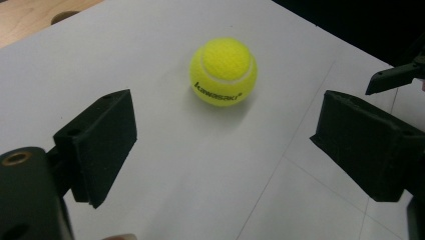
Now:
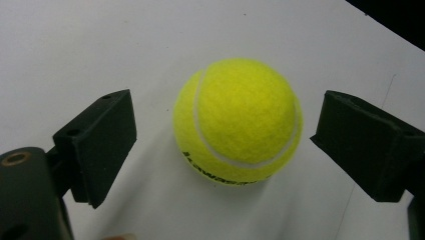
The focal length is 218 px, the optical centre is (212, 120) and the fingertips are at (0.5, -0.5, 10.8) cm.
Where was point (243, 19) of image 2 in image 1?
[230, 29]
